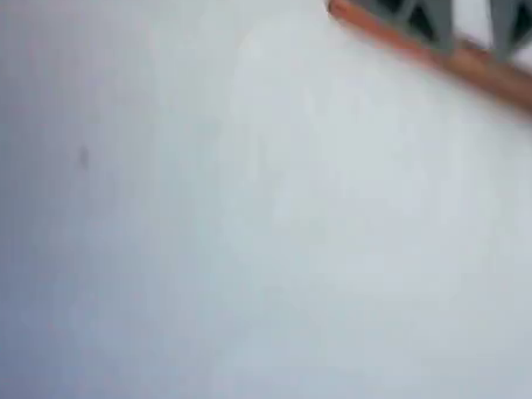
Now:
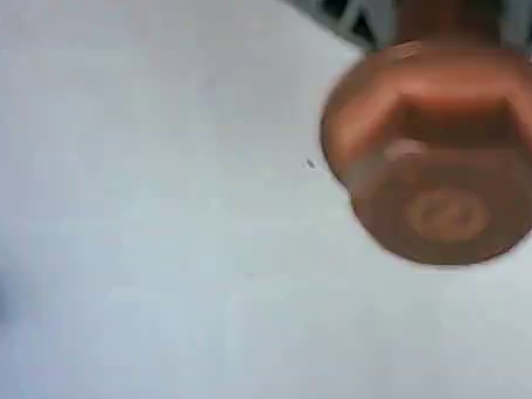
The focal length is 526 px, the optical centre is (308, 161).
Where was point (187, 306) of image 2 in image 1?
[204, 268]
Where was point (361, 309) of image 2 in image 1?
[410, 308]
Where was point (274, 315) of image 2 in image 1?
[306, 297]
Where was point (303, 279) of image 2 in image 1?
[348, 261]
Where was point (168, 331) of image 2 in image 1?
[179, 294]
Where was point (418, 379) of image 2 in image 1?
[462, 397]
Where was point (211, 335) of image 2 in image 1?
[229, 307]
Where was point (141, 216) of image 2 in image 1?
[160, 150]
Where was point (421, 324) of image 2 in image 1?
[479, 337]
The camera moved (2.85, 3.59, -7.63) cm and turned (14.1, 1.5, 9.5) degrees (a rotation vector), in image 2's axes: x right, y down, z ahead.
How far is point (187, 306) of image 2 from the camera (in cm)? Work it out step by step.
Match in image 1: (204, 268)
Lens distortion: small
With the camera's turn undone = (204, 268) rotated by (-14.1, -1.5, -9.5) degrees = (212, 433)
Parallax in y = 433 - 306 = 127 px
Pixels from centre = 433 - 161 = 272 px
Depth = (focal length * move down - pixels from centre * move ahead) / parallax = (526 * 3.59 - 272 * (-7.63)) / 127 = (1888.34 - (-2075.36)) / 127 = 3963.7 / 127 = 31.2 cm
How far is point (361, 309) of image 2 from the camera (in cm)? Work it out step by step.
Match in image 1: (410, 308)
Lens distortion: small
With the camera's turn undone = (410, 308) rotated by (-14.1, -1.5, -9.5) degrees = (442, 439)
Parallax in y = 439 - 309 = 130 px
Pixels from centre = 439 - 161 = 278 px
Depth = (focal length * move down - pixels from centre * move ahead) / parallax = (526 * 3.59 - 278 * (-7.63)) / 130 = (1888.34 - (-2121.14)) / 130 = 4009.48 / 130 = 30.8 cm
